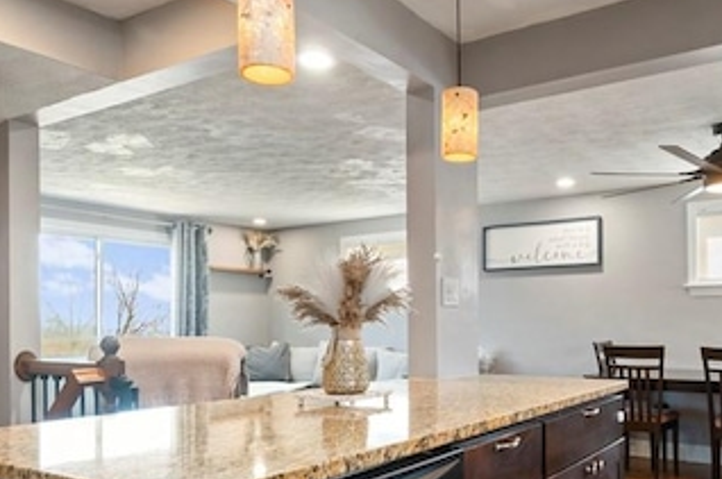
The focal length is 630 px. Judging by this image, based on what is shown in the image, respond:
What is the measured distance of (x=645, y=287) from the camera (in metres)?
5.02

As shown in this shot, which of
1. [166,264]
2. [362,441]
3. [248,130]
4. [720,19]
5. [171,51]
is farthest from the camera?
[166,264]

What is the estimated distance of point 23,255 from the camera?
11.0 ft

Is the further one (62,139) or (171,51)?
(62,139)

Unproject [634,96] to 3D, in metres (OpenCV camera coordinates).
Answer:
(1.42, -0.73, 3.22)

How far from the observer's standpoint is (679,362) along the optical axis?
4.77m

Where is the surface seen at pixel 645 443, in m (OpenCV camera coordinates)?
(2.40, 1.71, 4.85)

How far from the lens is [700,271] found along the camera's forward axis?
15.6 feet

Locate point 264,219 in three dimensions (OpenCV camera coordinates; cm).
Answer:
(-97, -18, 704)

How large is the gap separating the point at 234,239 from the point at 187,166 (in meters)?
2.65

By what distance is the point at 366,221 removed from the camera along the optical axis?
274 inches

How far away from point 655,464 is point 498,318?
2.26 metres

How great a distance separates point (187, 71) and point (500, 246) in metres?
3.91

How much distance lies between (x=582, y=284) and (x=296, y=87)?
3.30 m

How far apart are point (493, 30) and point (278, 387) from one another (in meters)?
4.62

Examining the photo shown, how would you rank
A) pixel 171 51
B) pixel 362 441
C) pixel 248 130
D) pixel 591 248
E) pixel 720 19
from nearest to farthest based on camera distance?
1. pixel 362 441
2. pixel 720 19
3. pixel 171 51
4. pixel 248 130
5. pixel 591 248

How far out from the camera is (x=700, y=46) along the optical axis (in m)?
2.24

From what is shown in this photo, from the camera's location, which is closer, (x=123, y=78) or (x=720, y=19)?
(x=720, y=19)

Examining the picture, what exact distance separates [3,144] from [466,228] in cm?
222

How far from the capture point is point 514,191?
18.0 ft

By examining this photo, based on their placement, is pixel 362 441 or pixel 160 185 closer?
pixel 362 441

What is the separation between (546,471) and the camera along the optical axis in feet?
5.60

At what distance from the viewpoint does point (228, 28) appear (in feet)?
8.12
